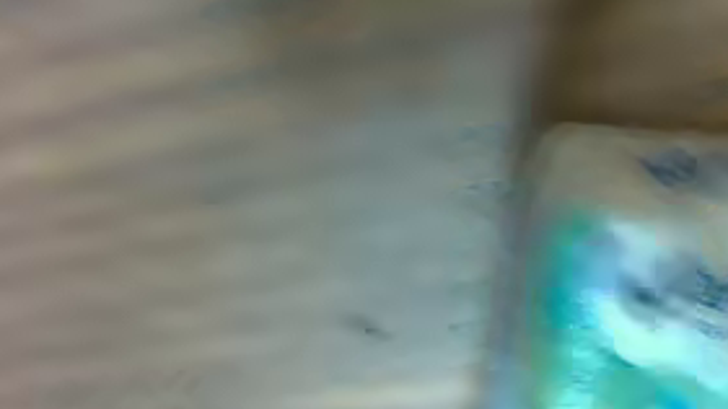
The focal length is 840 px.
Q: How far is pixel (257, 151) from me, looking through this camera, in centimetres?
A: about 12.7 cm
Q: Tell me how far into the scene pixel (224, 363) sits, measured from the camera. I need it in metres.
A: about 0.151 m
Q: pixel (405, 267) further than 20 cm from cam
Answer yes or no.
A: no
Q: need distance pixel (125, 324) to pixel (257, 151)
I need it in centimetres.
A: about 4.2 cm
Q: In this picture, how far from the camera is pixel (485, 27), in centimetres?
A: about 11.2 cm
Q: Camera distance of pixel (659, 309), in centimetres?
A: about 10.5 cm
